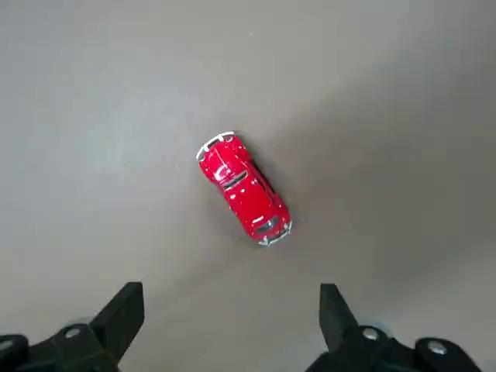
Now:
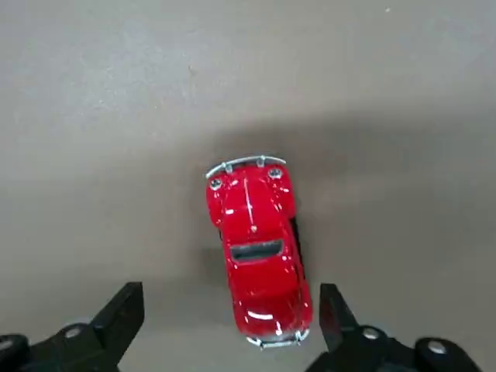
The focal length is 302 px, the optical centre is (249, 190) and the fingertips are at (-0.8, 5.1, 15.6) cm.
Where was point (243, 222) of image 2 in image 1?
[223, 170]
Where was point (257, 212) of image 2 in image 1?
[228, 162]
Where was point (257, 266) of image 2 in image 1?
[237, 186]
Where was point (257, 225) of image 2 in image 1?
[230, 168]
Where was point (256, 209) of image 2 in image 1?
[227, 161]
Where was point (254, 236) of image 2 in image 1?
[230, 174]
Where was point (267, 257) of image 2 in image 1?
[241, 180]
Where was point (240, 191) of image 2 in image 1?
[215, 156]
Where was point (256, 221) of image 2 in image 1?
[229, 167]
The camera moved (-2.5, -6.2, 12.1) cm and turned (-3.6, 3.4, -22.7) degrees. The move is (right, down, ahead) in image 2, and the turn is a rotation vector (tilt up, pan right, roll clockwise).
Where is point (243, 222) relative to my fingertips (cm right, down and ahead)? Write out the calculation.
In image 1: (223, 170)
Lens distortion: small
Without the rotation = (223, 170) rotated by (3.6, -3.4, 22.7) degrees = (219, 139)
Shift in y = 139 - 222 = -83 px
Pixels from centre = 139 - 190 = -51 px
Depth = (focal length * move down - pixels from centre * move ahead) / shift = (302 * (-6.2) - (-51) * 12.1) / (-83) = (-1872.4 - (-617.1)) / (-83) = -1255.3 / (-83) = 15.1 cm
Right of the camera = (x - centre x) * depth / focal length = (243 - 249) * 15.1 / 302 = -0.3 cm
Down from the camera = (y - centre y) * depth / focal length = (222 - 190) * 15.1 / 302 = 1.6 cm
Offset = (right, down, depth) - fingertips = (-0.3, 1.6, 15.1) - (-0.8, 5.1, 15.6) = (0.5, -3.5, -0.5) cm
Between the fingers? no
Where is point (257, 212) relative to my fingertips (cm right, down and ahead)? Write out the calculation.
In image 1: (228, 162)
Lens distortion: small
Without the rotation = (228, 162) rotated by (3.6, -3.4, 22.7) degrees = (226, 133)
Shift in y = 133 - 212 = -79 px
Pixels from centre = 133 - 190 = -57 px
Depth = (focal length * move down - pixels from centre * move ahead) / shift = (302 * (-6.2) - (-57) * 12.1) / (-79) = (-1872.4 - (-689.7)) / (-79) = -1182.7 / (-79) = 15.0 cm
Right of the camera = (x - centre x) * depth / focal length = (257 - 249) * 15.0 / 302 = 0.4 cm
Down from the camera = (y - centre y) * depth / focal length = (212 - 190) * 15.0 / 302 = 1.1 cm
Offset = (right, down, depth) - fingertips = (0.4, 1.1, 15.0) - (-0.8, 5.1, 15.6) = (1.2, -4.0, -0.6) cm
Between the fingers? no
